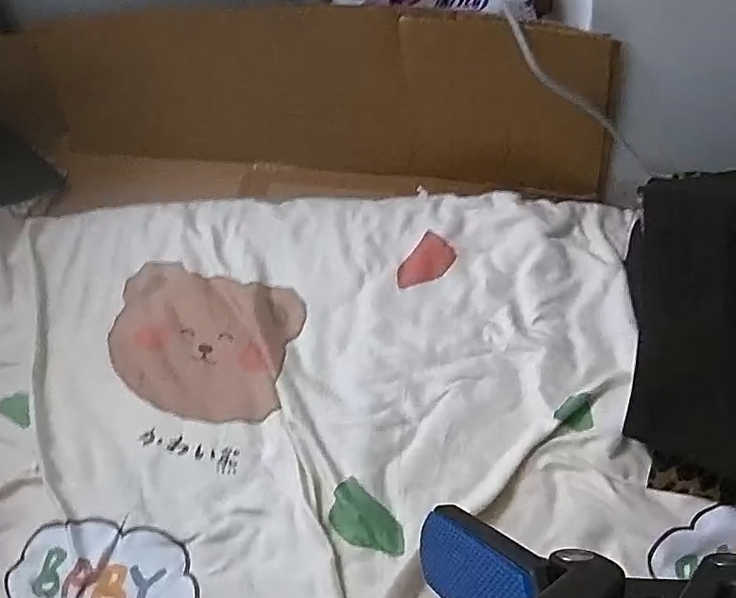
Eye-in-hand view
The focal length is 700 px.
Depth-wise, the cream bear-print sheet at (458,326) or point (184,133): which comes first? The cream bear-print sheet at (458,326)
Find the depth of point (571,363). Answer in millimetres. 628 millimeters
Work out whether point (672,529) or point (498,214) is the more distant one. Point (498,214)
